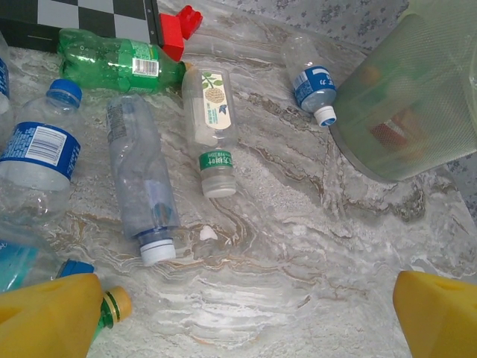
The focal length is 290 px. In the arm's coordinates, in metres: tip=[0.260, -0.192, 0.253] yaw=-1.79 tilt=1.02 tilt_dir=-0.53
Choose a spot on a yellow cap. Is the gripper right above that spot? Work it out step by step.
Yellow cap: at (116, 297)
Where the gripper would land: (137, 322)
Error right in the picture ≈ -0.024 m
Error up in the picture ≈ 0.017 m
Picture right, in the arm's axes = (cos(yaw), sin(yaw)) = (cos(-1.79), sin(-1.79)) = (-0.217, -0.976)
Picture up, in the arm's axes = (-sin(yaw), cos(yaw)) = (0.976, -0.217)
Move = error right × picture right + error up × picture up = -0.024 × (-0.217, -0.976) + 0.017 × (0.976, -0.217) = (0.022, 0.020) m
Goal = tip + move = (0.260, -0.192) + (0.022, 0.020) = (0.282, -0.172) m
Distance to move = √(0.022² + 0.020²) = 0.030 m
Lined up (within 0.02 m)? 0.030 ≥ 0.02, so no
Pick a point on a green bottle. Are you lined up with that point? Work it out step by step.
Green bottle: at (123, 65)
Where the gripper would land: (137, 322)
Error right in the picture ≈ -0.066 m
Error up in the picture ≈ 0.257 m
Picture right, in the arm's axes = (cos(yaw), sin(yaw)) = (cos(-1.79), sin(-1.79)) = (-0.217, -0.976)
Picture up, in the arm's axes = (-sin(yaw), cos(yaw)) = (0.976, -0.217)
Move = error right × picture right + error up × picture up = -0.066 × (-0.217, -0.976) + 0.257 × (0.976, -0.217) = (0.265, 0.009) m
Goal = tip + move = (0.260, -0.192) + (0.265, 0.009) = (0.525, -0.183) m
Distance to move = √(0.265² + 0.009²) = 0.265 m
Lined up (within 0.02 m)? 0.265 ≥ 0.02, so no
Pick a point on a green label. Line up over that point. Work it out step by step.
Green label: at (218, 158)
Where the gripper would land: (137, 322)
Error right in the picture ≈ 0.057 m
Error up in the picture ≈ 0.172 m
Picture right, in the arm's axes = (cos(yaw), sin(yaw)) = (cos(-1.79), sin(-1.79)) = (-0.217, -0.976)
Picture up, in the arm's axes = (-sin(yaw), cos(yaw)) = (0.976, -0.217)
Move = error right × picture right + error up × picture up = 0.057 × (-0.217, -0.976) + 0.172 × (0.976, -0.217) = (0.156, -0.093) m
Goal = tip + move = (0.260, -0.192) + (0.156, -0.093) = (0.416, -0.285) m
Distance to move = √(0.156² + (-0.093)²) = 0.182 m
Lined up before the move (within 0.02 m)? 0.182 ≥ 0.02, so no
